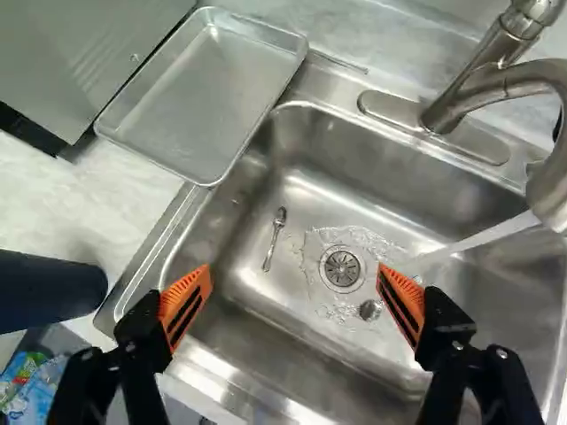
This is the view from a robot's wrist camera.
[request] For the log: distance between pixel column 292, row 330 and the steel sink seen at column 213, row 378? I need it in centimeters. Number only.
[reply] 22.6
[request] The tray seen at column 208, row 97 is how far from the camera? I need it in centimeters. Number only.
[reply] 36.6
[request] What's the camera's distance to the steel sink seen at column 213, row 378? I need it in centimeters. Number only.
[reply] 26.7
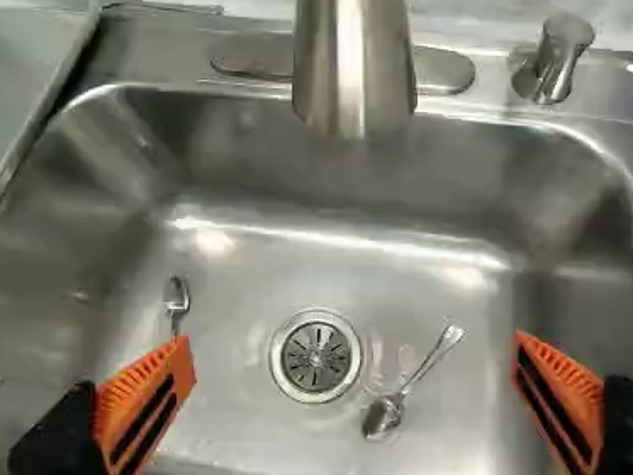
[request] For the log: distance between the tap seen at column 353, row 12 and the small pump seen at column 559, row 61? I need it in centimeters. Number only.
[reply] 27.3
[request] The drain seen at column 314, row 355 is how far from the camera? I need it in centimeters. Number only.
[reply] 50.5
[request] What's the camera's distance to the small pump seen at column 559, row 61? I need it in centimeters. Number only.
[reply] 33.2
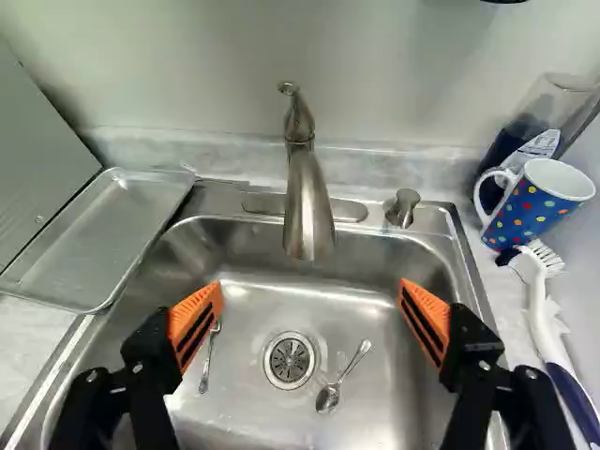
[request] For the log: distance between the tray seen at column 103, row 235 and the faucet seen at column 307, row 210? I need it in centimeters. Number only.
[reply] 46.6
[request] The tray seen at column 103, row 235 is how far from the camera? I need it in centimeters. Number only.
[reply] 43.5
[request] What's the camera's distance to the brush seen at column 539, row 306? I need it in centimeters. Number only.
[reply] 31.6
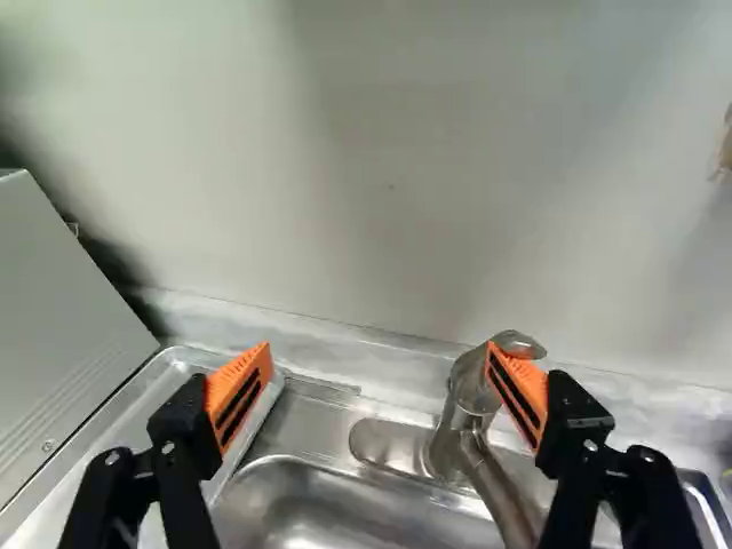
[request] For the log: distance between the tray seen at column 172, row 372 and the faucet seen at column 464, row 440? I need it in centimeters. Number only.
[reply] 46.7
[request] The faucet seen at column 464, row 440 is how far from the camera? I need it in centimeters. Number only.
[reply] 24.0
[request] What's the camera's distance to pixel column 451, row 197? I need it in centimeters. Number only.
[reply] 24.9
